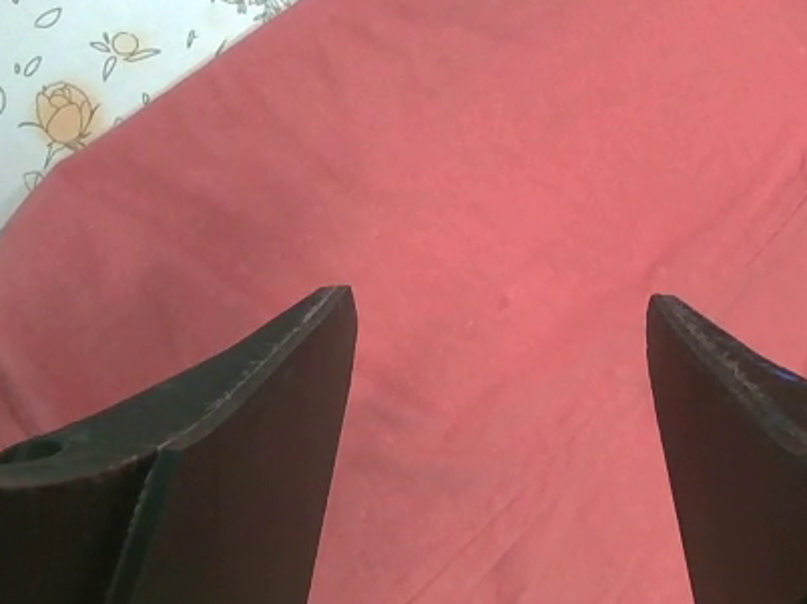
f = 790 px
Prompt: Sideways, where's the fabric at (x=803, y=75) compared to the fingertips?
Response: 12.8 cm to the right to line up with the fabric at (x=803, y=75).

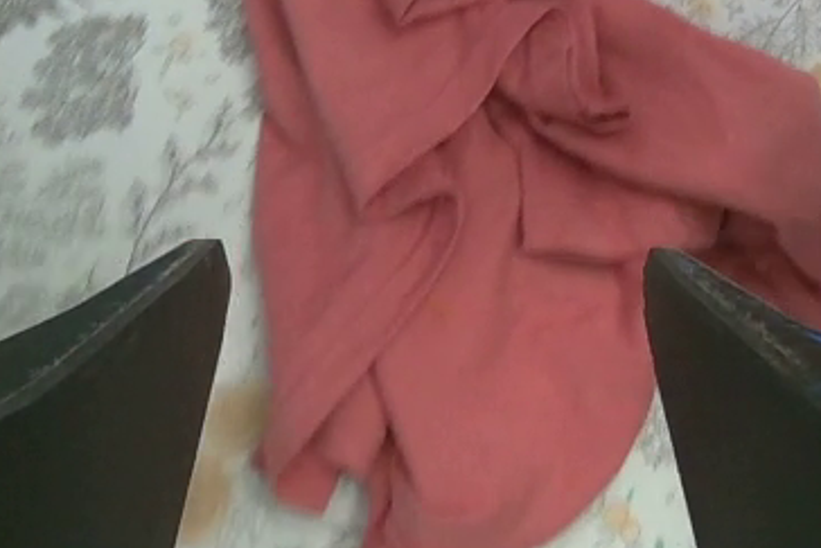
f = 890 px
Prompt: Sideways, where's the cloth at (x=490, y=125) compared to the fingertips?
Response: 2.3 cm to the right to line up with the cloth.

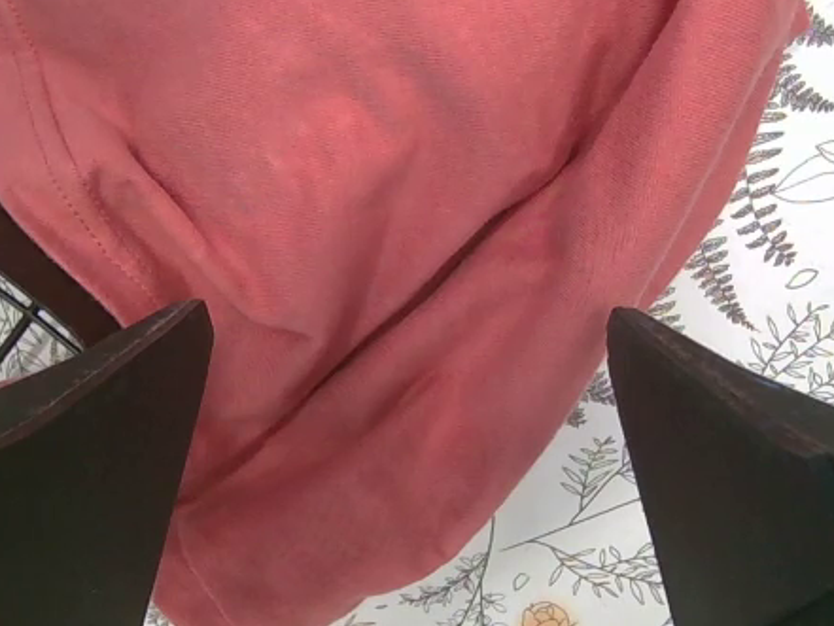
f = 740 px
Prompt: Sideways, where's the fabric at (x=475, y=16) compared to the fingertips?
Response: 1.4 cm to the right to line up with the fabric.

